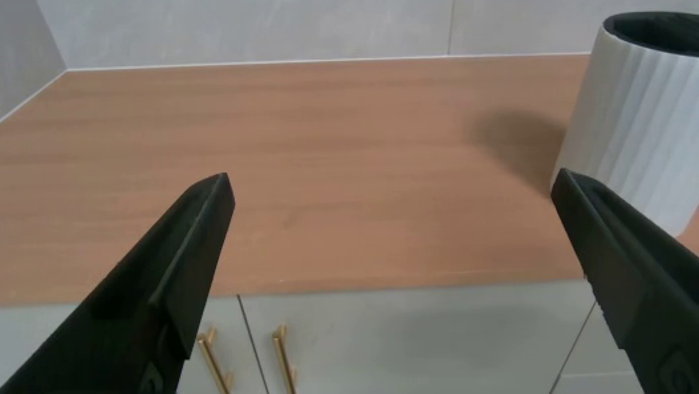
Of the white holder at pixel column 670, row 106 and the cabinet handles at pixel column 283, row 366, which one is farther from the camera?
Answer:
the cabinet handles
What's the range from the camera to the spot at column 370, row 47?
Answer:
approximately 90.1 centimeters
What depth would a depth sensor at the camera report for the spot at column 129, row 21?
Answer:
approximately 86.2 centimeters
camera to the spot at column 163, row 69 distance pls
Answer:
approximately 90.7 centimeters
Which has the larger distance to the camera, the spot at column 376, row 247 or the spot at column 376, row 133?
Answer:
the spot at column 376, row 133
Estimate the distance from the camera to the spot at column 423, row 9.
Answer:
approximately 85.6 centimeters
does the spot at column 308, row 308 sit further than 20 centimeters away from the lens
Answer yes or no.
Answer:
yes
